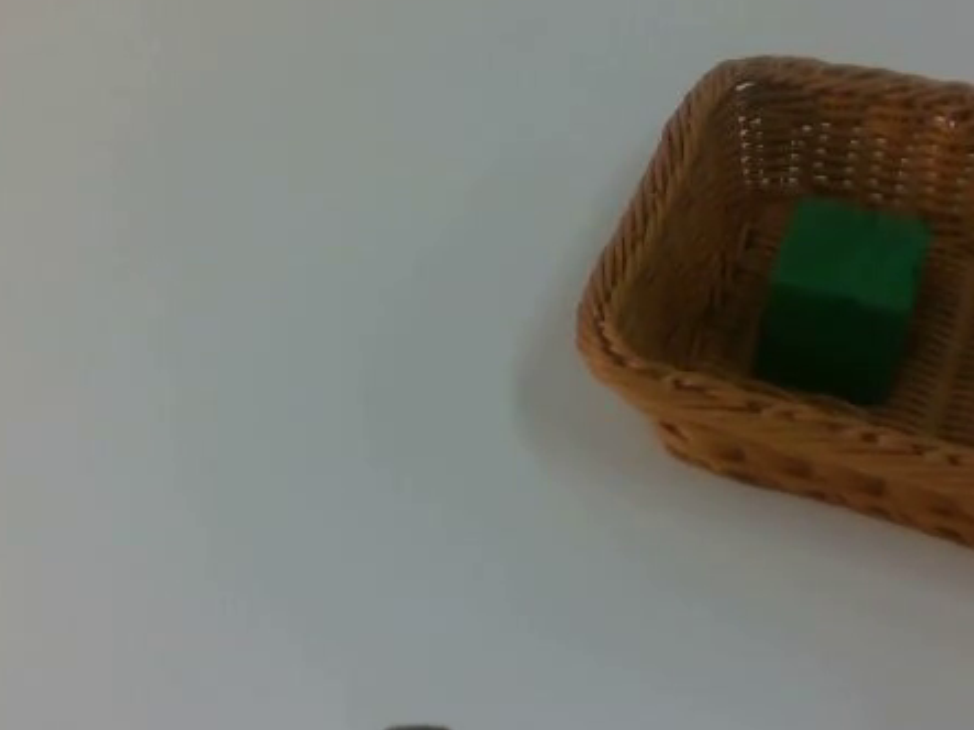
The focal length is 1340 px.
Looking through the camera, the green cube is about 0.470 m away.
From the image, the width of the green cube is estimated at 0.048 m.
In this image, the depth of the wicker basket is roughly 0.533 m.
